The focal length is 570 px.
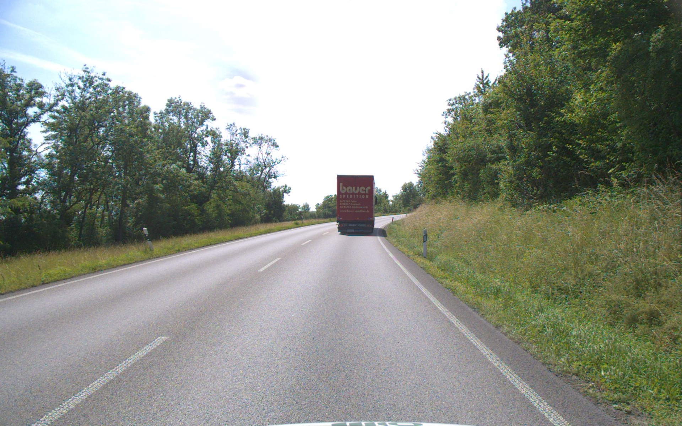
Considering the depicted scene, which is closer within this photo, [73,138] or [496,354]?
[496,354]

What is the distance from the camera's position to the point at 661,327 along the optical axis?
24.8 ft

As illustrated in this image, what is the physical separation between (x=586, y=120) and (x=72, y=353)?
1448 centimetres

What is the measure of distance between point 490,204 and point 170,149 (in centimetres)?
5602

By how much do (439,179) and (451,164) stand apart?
8756 mm

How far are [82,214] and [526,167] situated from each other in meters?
55.0

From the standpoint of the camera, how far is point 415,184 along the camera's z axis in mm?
69287

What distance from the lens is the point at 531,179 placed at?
20409mm

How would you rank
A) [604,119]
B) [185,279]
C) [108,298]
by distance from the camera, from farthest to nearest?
[604,119]
[185,279]
[108,298]

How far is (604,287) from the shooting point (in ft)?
31.0

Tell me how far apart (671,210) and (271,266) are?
10298mm

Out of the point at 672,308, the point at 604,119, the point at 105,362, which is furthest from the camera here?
the point at 604,119

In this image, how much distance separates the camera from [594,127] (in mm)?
16143

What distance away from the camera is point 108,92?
51708mm

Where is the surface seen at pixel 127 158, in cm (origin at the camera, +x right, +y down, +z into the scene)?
(-2251, -500, 5889)

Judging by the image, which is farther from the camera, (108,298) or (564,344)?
(108,298)

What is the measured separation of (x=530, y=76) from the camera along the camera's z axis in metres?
18.5

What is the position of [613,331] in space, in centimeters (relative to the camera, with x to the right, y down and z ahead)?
(353, 154, 758)

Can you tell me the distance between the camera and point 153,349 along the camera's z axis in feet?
21.0

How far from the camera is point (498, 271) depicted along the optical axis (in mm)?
14551

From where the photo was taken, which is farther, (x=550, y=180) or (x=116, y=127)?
(x=116, y=127)

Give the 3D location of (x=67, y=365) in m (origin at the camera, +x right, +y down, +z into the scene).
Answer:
(-2.83, 1.51, 5.82)

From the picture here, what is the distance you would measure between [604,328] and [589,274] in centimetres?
330
